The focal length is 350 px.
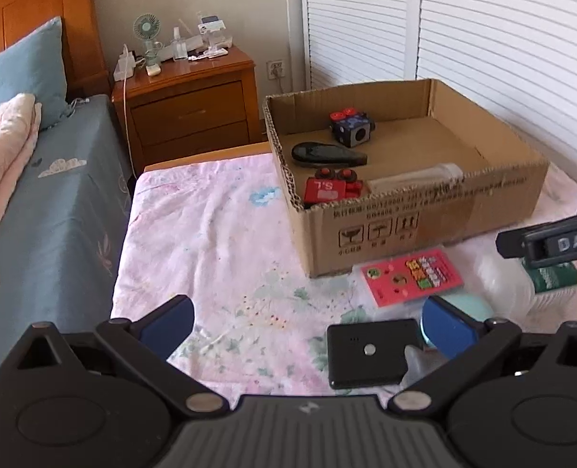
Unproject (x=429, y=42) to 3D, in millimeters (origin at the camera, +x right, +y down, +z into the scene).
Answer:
(324, -442, 683)

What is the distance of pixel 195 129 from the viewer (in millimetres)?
1124

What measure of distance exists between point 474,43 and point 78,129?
3.287 ft

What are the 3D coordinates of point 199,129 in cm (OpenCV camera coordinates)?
(-30.3, -35.0, 113.1)

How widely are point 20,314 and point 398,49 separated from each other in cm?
101.5

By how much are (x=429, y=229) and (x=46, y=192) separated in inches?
28.10

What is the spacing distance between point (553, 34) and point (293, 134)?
471 mm

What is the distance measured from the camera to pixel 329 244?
268 millimetres

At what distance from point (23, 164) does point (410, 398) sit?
3.158 ft

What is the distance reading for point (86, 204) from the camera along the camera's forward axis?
61.2cm

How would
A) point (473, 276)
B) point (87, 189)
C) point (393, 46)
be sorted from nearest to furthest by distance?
point (473, 276)
point (87, 189)
point (393, 46)

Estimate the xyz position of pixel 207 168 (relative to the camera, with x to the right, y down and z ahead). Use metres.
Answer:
(-0.103, -0.083, 0.437)

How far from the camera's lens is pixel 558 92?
1.395 ft

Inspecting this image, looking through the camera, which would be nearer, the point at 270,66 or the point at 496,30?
the point at 496,30

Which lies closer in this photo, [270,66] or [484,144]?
[484,144]

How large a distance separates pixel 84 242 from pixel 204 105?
0.683 metres

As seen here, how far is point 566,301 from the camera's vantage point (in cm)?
21.4

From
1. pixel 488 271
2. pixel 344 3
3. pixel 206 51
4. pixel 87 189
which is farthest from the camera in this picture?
pixel 206 51

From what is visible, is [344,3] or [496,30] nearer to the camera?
[496,30]

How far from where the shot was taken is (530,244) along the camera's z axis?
0.146 metres

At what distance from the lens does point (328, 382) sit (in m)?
0.228

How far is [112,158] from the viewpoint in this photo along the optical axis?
895 millimetres

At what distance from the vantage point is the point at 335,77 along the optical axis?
1255mm
